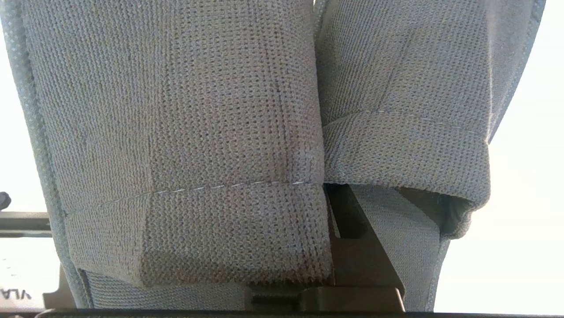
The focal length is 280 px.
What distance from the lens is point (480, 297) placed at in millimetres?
615

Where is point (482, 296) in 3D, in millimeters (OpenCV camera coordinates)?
(435, 299, 606)

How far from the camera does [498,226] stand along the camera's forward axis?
573 millimetres

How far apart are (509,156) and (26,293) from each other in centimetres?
77.0

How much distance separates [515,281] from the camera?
1.955ft

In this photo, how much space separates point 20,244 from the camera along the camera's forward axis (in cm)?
31.0

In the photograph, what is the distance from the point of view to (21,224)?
307 millimetres

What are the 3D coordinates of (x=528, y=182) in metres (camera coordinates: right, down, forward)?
(0.485, 0.048, 0.551)

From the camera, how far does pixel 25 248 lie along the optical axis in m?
0.311

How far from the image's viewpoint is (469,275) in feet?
1.949

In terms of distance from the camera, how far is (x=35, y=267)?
31.6 centimetres

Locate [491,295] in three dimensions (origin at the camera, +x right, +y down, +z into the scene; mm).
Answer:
(459, 301, 612)

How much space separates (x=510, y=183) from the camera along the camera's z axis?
21.71 inches

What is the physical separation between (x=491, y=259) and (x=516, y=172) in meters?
0.188
